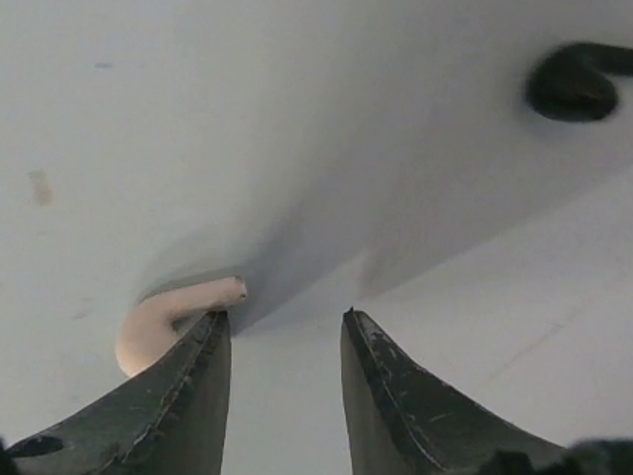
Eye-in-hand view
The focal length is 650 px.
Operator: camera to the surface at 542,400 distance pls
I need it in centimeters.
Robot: It's about 19.2 centimeters away.
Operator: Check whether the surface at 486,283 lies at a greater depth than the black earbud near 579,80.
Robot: yes
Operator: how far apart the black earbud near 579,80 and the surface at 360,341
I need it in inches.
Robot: Roughly 2.8 inches.
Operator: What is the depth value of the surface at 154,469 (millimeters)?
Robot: The depth is 66 millimeters.
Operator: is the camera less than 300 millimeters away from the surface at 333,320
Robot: yes
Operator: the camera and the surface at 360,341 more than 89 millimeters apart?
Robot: yes
